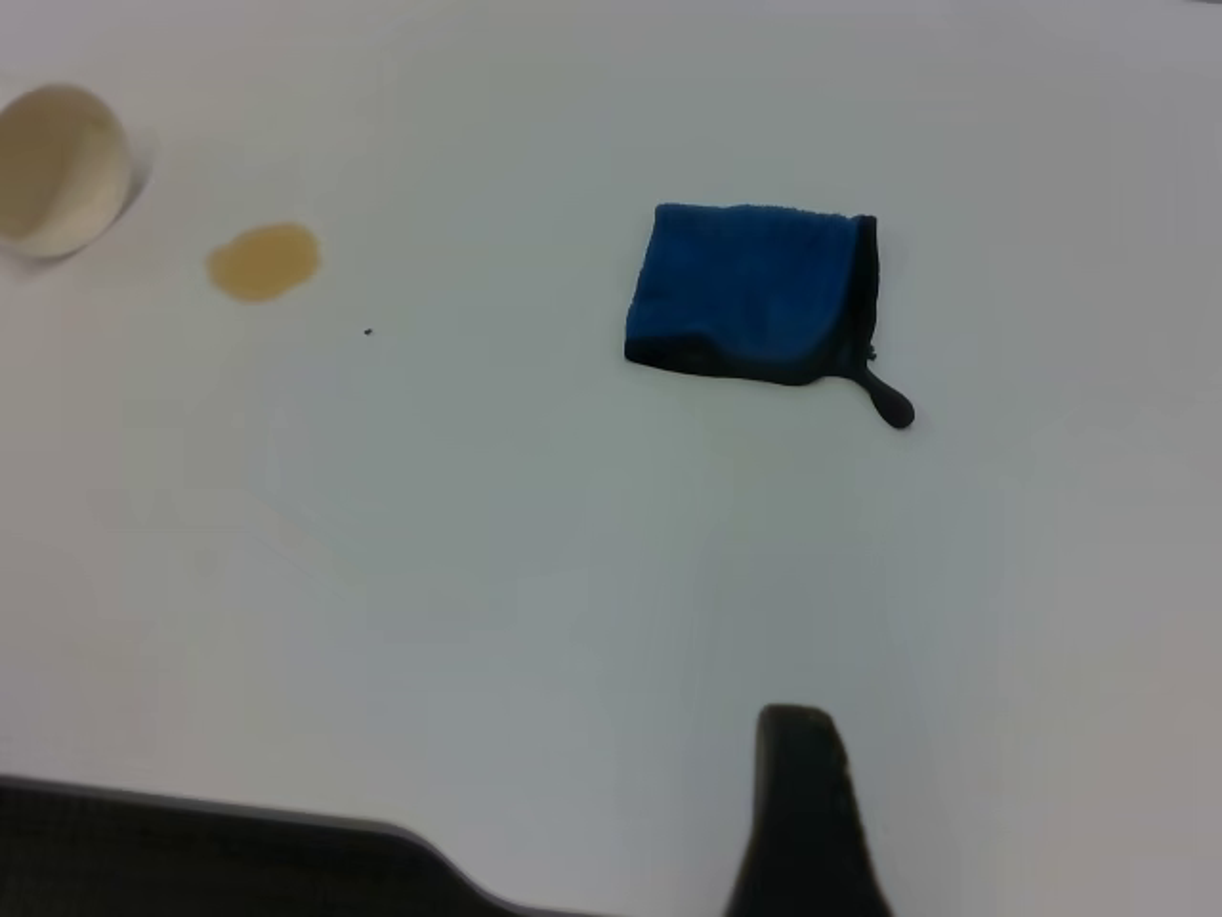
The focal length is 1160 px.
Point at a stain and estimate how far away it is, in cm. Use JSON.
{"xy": [264, 260], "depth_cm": 62.4}
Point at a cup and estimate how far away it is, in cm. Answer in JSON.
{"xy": [56, 167], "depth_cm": 63.6}
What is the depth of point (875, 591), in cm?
51.9
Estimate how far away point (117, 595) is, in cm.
52.1
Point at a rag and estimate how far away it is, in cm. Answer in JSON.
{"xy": [753, 293], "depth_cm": 59.6}
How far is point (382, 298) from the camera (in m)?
0.610
